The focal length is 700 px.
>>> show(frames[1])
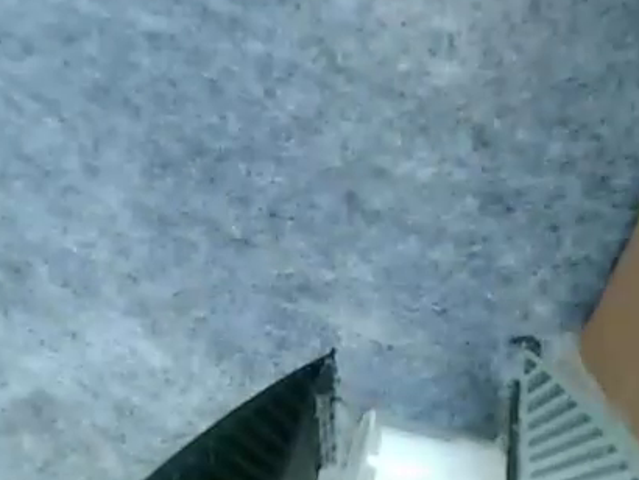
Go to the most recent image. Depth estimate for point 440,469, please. 11.9 cm
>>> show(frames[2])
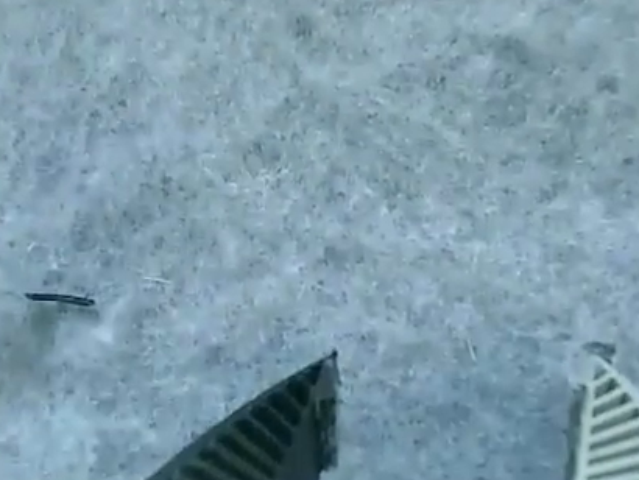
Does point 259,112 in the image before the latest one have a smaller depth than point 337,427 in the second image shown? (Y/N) Y
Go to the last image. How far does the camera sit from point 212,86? 14.9 cm
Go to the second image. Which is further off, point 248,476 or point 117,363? point 117,363
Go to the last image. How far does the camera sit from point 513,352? 12.5 cm
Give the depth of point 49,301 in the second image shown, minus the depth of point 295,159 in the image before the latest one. 4.9 cm
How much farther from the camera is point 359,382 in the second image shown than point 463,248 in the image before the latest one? 2.2 cm
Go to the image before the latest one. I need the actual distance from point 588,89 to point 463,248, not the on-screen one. 3.0 cm
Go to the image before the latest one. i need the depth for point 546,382 11.3 cm
